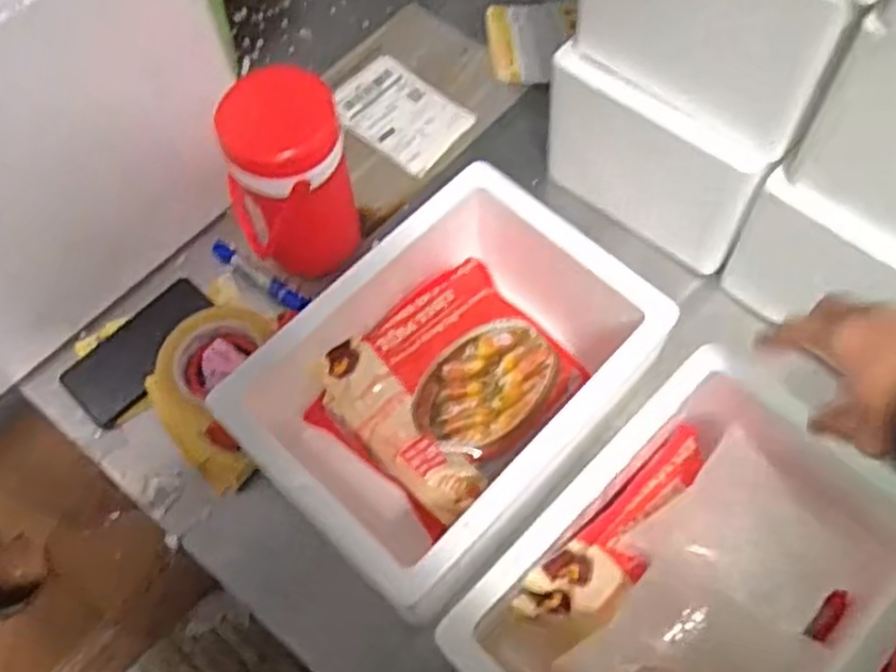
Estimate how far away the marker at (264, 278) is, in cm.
84.2
